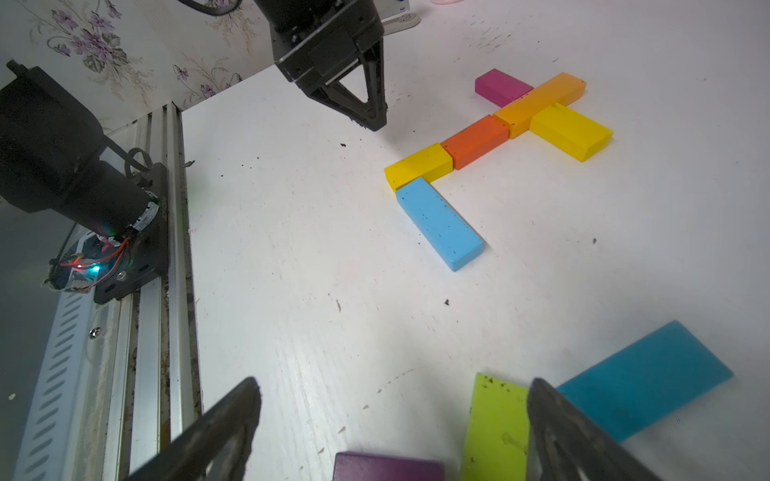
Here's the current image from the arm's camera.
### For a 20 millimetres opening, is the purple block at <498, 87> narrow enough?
no

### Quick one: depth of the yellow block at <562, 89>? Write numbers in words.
two hundred seventy millimetres

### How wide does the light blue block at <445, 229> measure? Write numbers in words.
thirty-two millimetres

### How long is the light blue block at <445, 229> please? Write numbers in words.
eighty-six millimetres

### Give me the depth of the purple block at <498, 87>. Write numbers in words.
two hundred ninety-five millimetres

